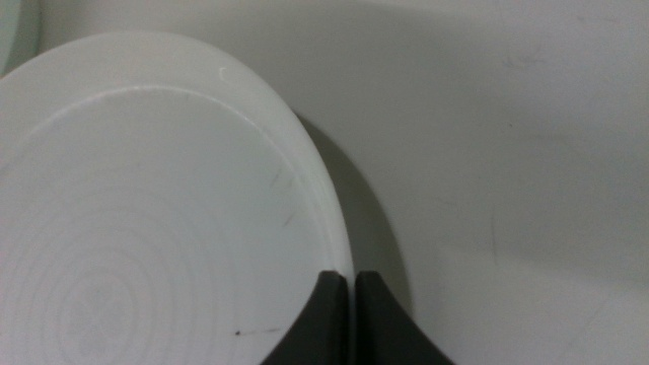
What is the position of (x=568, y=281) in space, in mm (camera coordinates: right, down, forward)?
(81, 31, 148)

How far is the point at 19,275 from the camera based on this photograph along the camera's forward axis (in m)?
0.176

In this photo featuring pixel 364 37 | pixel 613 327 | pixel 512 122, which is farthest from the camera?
pixel 364 37

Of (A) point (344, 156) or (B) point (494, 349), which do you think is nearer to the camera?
(B) point (494, 349)

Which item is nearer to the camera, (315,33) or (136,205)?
(136,205)

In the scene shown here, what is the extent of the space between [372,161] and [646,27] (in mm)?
106

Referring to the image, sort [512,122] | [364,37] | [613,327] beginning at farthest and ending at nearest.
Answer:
[364,37]
[512,122]
[613,327]

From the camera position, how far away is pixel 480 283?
155mm

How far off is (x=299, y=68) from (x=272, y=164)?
0.167 ft

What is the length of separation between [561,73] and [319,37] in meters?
0.092

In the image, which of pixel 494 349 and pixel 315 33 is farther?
pixel 315 33

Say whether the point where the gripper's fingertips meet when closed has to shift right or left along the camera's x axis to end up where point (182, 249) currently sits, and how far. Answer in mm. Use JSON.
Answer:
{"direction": "left", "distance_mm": 55}

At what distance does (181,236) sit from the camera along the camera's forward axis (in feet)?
0.533

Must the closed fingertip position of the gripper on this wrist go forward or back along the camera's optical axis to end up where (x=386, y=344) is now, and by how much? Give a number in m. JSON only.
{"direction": "back", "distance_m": 0.037}

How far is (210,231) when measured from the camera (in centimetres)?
16.0

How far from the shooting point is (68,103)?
0.612 ft

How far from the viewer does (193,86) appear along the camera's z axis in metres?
0.174

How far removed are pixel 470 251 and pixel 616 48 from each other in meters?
0.088

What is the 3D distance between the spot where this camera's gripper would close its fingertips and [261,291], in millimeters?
43

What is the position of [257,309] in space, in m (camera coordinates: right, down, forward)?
(-0.020, 0.041, 0.152)

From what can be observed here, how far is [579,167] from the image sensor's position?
0.155m

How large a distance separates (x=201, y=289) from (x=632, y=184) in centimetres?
14.7

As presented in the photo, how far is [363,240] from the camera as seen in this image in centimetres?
16.8

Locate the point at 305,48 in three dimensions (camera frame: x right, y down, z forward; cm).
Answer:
(-0.5, -5.7, 19.1)

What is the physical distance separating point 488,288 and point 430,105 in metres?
0.068

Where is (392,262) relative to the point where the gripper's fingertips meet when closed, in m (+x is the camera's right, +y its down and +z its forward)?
(0.019, -0.005, 0.044)

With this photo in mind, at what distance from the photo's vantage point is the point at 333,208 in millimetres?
157
